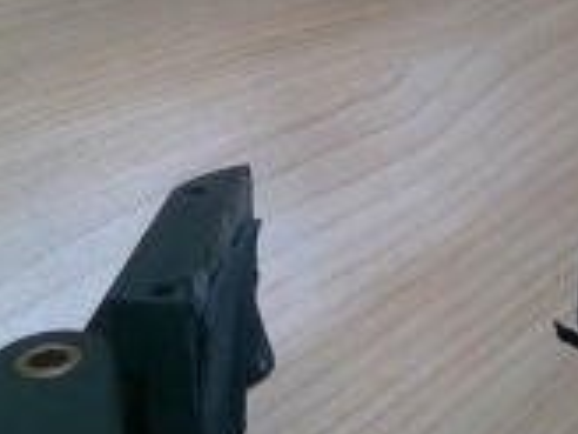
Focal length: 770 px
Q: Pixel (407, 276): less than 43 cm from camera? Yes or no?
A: yes
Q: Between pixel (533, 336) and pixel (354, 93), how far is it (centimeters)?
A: 8 cm
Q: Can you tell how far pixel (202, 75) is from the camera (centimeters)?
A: 19 cm
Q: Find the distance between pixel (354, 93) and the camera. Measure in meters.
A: 0.20 m
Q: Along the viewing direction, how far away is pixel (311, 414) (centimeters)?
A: 16 cm
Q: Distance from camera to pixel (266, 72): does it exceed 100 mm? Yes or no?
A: yes
